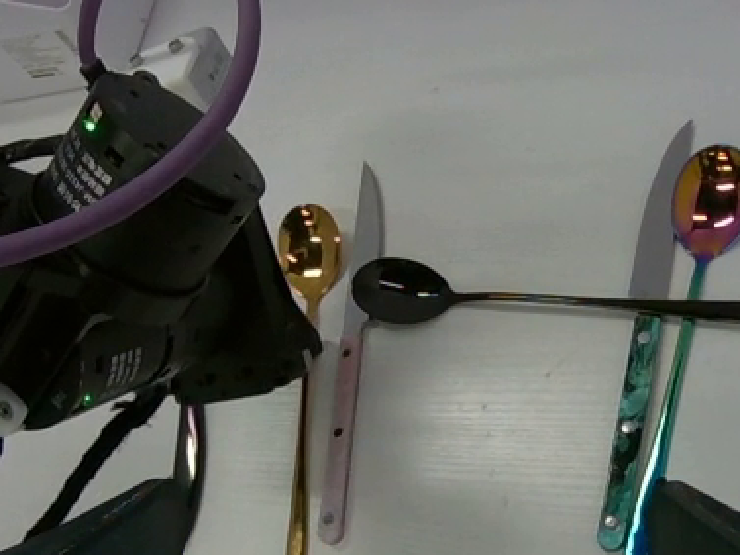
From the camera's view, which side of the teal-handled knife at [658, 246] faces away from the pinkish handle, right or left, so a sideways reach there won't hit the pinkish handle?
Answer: Right
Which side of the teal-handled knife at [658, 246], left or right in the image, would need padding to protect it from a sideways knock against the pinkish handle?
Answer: Left
